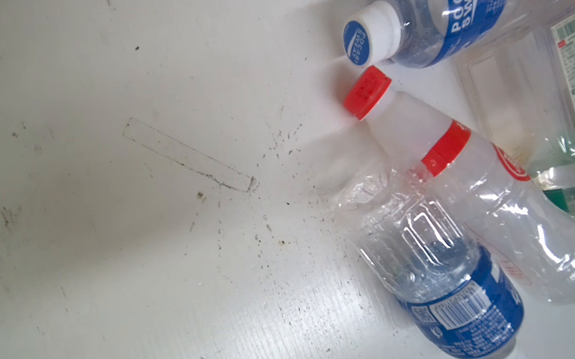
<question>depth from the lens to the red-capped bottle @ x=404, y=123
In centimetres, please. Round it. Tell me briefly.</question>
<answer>Estimated at 21 centimeters.</answer>
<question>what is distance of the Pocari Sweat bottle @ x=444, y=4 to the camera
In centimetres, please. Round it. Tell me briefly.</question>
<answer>19 centimeters or so.</answer>
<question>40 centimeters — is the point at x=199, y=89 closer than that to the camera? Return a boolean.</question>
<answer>True</answer>
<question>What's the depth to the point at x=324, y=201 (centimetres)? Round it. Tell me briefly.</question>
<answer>It's roughly 23 centimeters from the lens.</answer>
